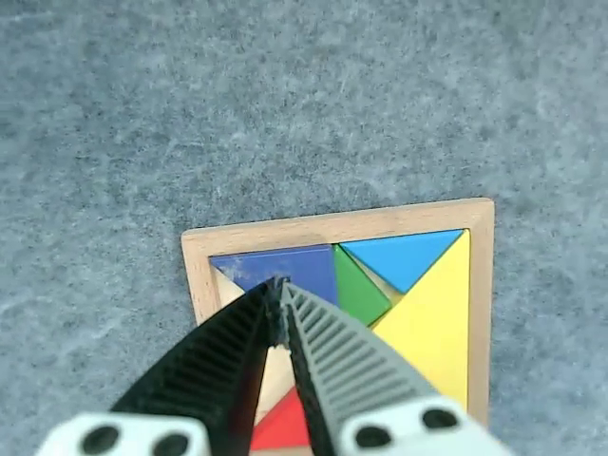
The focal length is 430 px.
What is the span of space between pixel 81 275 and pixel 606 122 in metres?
0.215

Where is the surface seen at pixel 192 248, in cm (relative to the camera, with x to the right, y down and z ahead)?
(-4.3, 0.8, 16.5)

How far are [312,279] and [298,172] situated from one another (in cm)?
4.2

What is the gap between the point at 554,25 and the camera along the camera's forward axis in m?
0.153

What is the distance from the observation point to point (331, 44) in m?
0.152

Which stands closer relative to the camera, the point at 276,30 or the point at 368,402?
the point at 368,402

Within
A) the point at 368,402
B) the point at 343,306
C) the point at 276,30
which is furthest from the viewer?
the point at 343,306

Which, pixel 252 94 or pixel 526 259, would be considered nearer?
pixel 252 94

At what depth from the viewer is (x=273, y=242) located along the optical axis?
0.544 ft

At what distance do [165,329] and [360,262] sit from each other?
0.088m

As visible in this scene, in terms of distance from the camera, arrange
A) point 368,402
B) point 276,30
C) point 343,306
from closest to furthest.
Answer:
1. point 368,402
2. point 276,30
3. point 343,306

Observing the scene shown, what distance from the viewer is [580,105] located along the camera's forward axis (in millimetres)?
162

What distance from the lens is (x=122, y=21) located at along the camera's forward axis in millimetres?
148

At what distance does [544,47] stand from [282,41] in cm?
9.5

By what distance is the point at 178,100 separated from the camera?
6.15 inches

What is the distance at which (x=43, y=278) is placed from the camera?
175 mm

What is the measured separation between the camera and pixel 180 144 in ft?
0.527

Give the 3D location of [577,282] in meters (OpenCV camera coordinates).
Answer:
(0.117, 0.023, 0.184)

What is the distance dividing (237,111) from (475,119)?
89 mm

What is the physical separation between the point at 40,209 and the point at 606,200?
22.4cm

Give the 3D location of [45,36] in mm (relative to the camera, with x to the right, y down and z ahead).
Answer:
(-90, -67, 149)

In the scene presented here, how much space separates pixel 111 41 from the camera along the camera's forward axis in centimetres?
15.0
